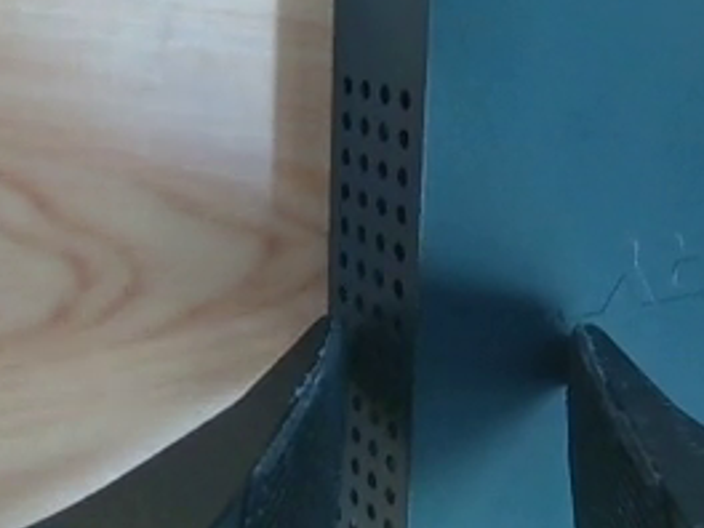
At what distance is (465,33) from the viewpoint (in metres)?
0.12

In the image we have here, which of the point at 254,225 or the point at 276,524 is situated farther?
the point at 254,225

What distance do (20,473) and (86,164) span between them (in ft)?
0.14

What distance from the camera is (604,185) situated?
0.456ft

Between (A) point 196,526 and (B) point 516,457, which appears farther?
(B) point 516,457

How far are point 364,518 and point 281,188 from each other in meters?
0.05

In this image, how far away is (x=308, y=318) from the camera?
0.15 meters

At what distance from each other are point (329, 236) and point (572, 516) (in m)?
0.06

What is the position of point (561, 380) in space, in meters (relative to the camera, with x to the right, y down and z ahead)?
(0.029, 0.016, 0.145)

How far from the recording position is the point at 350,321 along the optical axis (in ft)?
0.47

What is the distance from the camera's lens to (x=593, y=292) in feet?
0.47

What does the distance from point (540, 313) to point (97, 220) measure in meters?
0.06

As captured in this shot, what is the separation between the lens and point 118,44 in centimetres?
13.2

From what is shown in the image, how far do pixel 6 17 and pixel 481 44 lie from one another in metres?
0.06

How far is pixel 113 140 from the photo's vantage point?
0.441 feet

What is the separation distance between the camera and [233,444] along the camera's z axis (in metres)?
0.10

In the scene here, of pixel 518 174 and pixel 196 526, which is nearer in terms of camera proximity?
pixel 196 526

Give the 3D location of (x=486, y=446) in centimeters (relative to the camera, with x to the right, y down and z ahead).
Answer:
(1.8, 2.5, 14.0)

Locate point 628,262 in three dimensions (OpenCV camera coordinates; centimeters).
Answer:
(3.9, 0.0, 14.5)

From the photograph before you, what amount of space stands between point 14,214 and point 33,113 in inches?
0.49

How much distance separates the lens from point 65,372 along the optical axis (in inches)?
5.49
